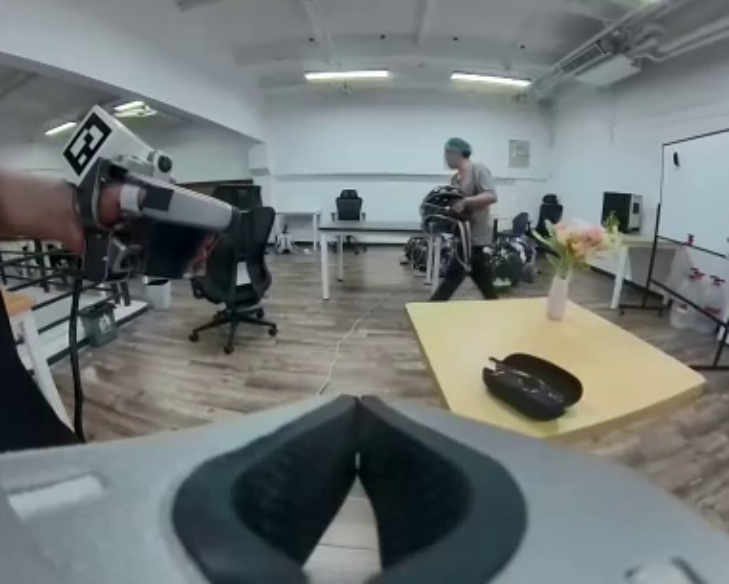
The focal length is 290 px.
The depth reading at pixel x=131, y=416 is 130 centimetres.
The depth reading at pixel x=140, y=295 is 288 centimetres.
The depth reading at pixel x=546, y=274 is 394 centimetres.
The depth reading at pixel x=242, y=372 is 182 centimetres.
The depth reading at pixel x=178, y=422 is 134 centimetres.
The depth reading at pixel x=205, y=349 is 205 centimetres.
